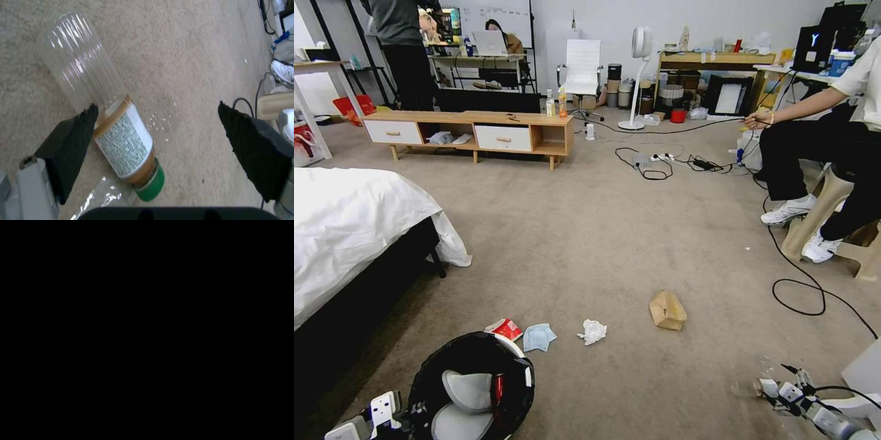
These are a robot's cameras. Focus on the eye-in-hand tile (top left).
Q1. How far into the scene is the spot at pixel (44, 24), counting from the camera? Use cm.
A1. Estimated at 16.1cm.

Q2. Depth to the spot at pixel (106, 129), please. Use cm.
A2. 15.1cm, roughly.

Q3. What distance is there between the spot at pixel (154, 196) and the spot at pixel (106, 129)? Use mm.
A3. They're about 87mm apart.

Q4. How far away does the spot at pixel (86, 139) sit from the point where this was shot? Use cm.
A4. Close to 10.2cm.

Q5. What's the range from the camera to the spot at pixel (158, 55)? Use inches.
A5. Maybe 11.3in.

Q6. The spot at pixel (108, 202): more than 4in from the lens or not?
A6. Yes

